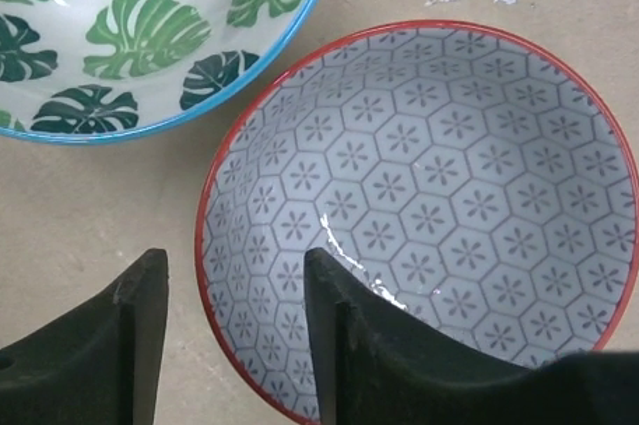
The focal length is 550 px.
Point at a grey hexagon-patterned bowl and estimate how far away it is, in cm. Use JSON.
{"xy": [435, 151], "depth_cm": 17.1}
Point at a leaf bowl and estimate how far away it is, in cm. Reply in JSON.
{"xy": [56, 3], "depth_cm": 15.7}
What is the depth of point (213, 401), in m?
0.22
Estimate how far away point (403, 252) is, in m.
0.18
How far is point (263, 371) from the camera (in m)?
0.15
